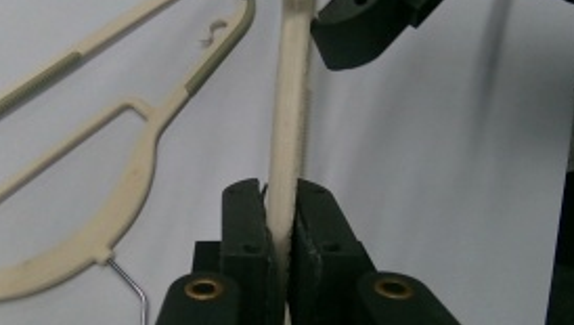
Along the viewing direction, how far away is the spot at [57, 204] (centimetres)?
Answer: Close to 22 centimetres.
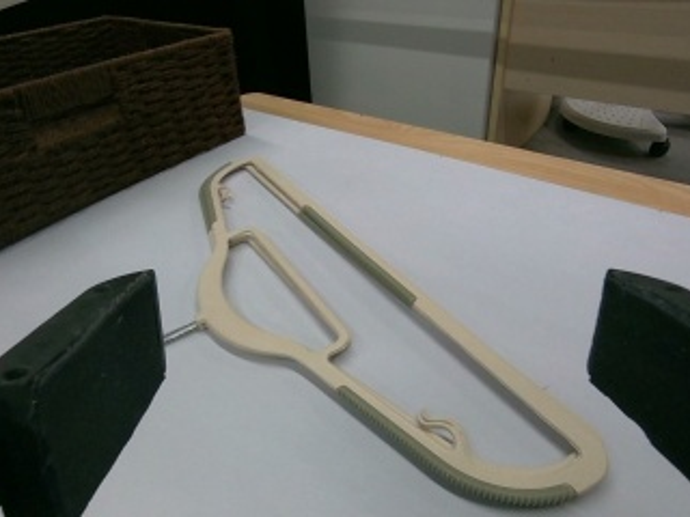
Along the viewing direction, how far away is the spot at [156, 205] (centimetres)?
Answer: Close to 45 centimetres.
